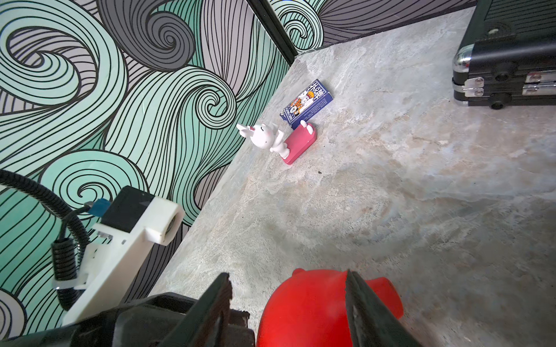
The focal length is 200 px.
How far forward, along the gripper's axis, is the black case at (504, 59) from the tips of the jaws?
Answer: 0.121 m
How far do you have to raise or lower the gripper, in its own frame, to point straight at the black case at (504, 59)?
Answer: Up 0.093 m
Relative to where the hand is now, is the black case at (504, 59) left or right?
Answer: Right
